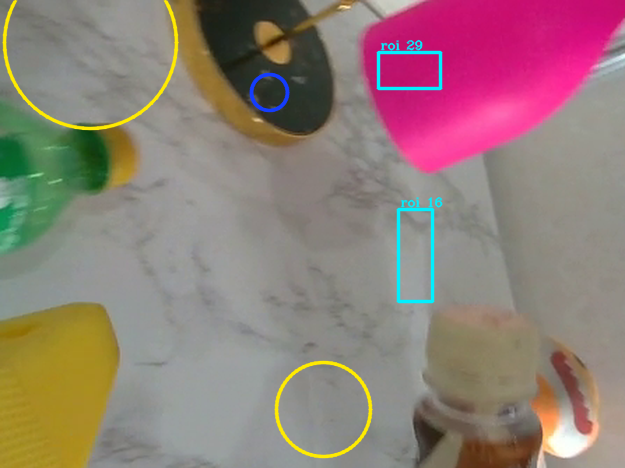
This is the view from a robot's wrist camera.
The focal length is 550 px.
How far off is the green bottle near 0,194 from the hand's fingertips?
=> 157 mm.
